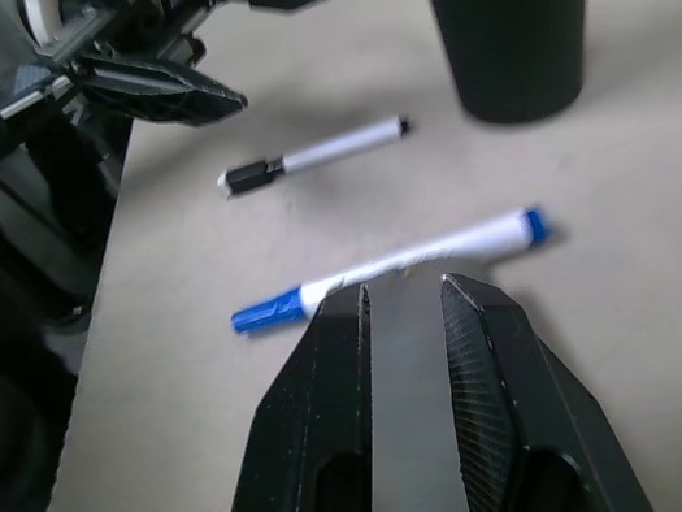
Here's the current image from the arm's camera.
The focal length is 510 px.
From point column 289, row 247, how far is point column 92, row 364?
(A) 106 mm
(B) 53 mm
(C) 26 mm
(A)
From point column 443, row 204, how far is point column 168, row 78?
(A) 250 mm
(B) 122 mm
(B)
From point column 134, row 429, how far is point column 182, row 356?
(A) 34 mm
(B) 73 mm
(A)
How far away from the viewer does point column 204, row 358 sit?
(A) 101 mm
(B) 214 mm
(B)
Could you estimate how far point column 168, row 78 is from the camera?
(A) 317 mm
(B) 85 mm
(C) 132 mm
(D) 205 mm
(D)
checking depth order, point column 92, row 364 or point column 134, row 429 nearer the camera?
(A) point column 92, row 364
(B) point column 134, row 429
(B)
